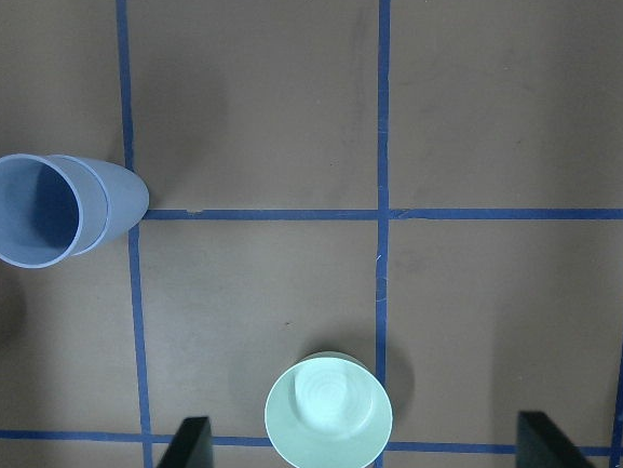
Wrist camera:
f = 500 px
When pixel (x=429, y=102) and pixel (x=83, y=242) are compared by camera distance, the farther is pixel (x=429, y=102).
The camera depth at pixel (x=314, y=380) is 50 cm.
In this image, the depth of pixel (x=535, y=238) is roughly 46 cm.
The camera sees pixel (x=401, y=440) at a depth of 50 cm.
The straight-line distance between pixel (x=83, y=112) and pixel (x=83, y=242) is 18 cm.
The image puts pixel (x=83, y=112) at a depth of 49 cm.
